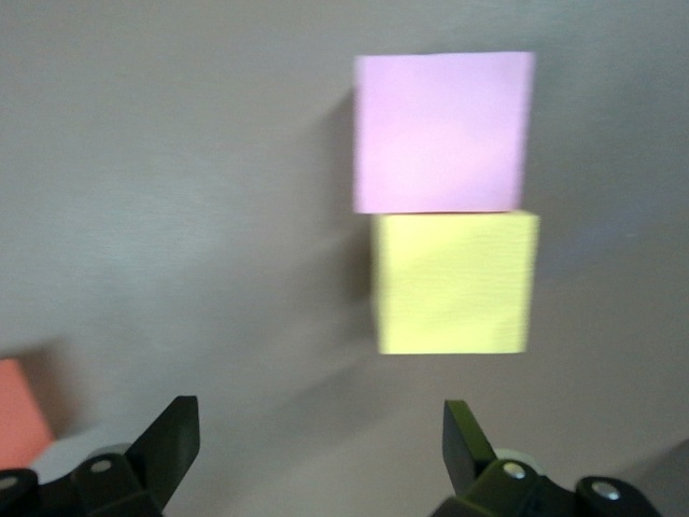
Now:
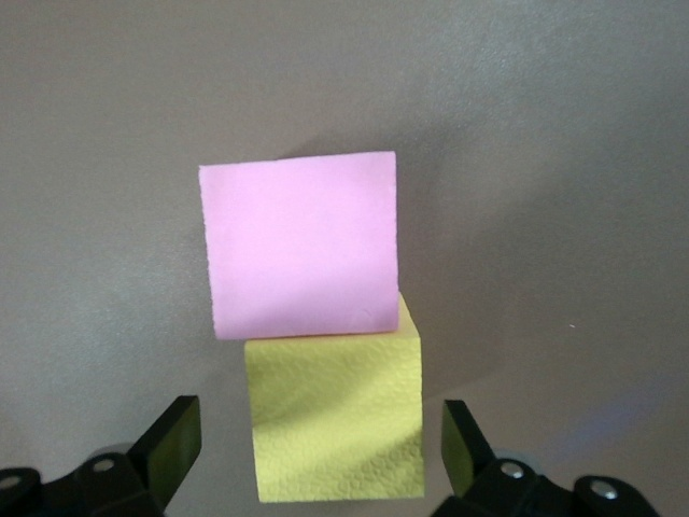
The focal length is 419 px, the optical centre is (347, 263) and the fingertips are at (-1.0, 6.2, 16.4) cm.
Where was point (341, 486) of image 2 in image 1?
[454, 342]
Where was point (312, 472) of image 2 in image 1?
[431, 330]
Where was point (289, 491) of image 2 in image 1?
[410, 346]
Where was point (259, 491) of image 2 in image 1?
[385, 345]
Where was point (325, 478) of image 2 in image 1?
[442, 336]
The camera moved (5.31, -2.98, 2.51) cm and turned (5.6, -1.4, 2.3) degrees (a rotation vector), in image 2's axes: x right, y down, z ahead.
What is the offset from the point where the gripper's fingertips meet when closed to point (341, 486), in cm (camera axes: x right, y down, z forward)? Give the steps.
Same point in image 1: (454, 342)
Lens distortion: small
Without the rotation = (454, 342) rotated by (-5.6, 1.4, -2.3) degrees = (472, 381)
Parallax in x = 472 - 341 = 131 px
Pixels from centre = 472 - 347 = 125 px
Depth = (focal length * move right - pixels from centre * move ahead) / parallax = (419 * 5.31 - 125 * 2.51) / 131 = (2224.89 - 313.75) / 131 = 1911.14 / 131 = 14.6 cm
Right of the camera = (x - centre x) * depth / focal length = (341 - 347) * 14.6 / 419 = -0.2 cm
Down from the camera = (y - centre y) * depth / focal length = (486 - 263) * 14.6 / 419 = 7.8 cm
From the fingertips = (right, down, depth) - fingertips = (-0.2, 7.8, 14.6) - (-1.0, 6.2, 16.4) = (0.8, 1.6, -1.8) cm
Between the fingers? maybe
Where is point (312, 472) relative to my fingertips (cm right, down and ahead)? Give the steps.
Same point in image 1: (431, 330)
Lens distortion: small
Without the rotation = (431, 330) rotated by (-5.6, 1.4, -2.3) degrees = (447, 370)
Parallax in x = 447 - 312 = 135 px
Pixels from centre = 447 - 347 = 100 px
Depth = (focal length * move right - pixels from centre * move ahead) / parallax = (419 * 5.31 - 100 * 2.51) / 135 = (2224.89 - 251) / 135 = 1973.89 / 135 = 14.6 cm
Right of the camera = (x - centre x) * depth / focal length = (312 - 347) * 14.6 / 419 = -1.2 cm
Down from the camera = (y - centre y) * depth / focal length = (472 - 263) * 14.6 / 419 = 7.3 cm
From the fingertips = (right, down, depth) - fingertips = (-1.2, 7.3, 14.6) - (-1.0, 6.2, 16.4) = (-0.2, 1.1, -1.8) cm
Between the fingers? yes
